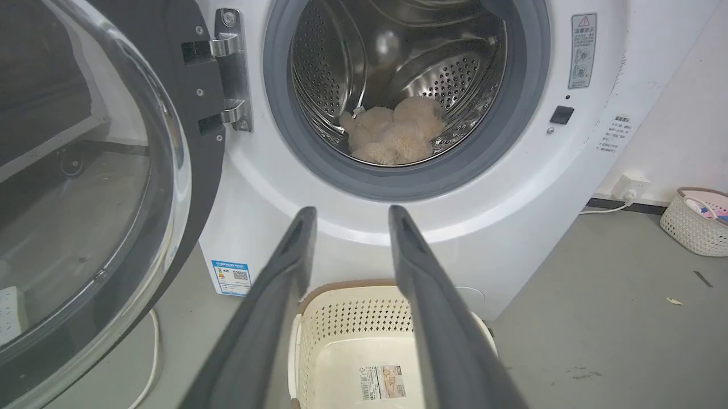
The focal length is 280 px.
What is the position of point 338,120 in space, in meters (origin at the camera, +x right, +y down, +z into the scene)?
(-0.046, -0.180, 0.655)

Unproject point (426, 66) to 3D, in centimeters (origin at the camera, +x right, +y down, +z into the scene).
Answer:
(16.5, -31.7, 66.8)

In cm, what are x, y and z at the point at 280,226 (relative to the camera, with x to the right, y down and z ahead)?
(-12.7, 4.9, 45.7)

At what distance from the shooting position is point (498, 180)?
406 millimetres

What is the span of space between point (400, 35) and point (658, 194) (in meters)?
1.203

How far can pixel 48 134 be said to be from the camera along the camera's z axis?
19.3 centimetres

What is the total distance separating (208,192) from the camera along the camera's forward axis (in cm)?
33.8

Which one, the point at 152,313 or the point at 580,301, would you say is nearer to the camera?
the point at 152,313

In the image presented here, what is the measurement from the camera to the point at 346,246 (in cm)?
47.5

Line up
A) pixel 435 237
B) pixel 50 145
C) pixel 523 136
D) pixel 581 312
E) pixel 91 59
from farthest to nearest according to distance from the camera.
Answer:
pixel 581 312, pixel 435 237, pixel 523 136, pixel 50 145, pixel 91 59

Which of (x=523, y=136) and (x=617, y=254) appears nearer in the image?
(x=523, y=136)

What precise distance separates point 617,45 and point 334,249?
1.501 feet

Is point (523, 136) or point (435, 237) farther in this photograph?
point (435, 237)

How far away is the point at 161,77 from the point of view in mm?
241

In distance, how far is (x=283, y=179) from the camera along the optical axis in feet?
1.396

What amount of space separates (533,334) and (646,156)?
0.837m

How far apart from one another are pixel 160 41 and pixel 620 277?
1146 mm

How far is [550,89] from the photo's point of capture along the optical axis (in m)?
0.328

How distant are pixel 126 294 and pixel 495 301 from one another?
58.7 centimetres

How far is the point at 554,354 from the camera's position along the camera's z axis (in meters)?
0.582

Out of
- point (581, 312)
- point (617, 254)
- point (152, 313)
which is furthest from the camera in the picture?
point (617, 254)

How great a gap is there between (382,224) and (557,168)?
26.6 centimetres

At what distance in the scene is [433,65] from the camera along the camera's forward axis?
0.667m
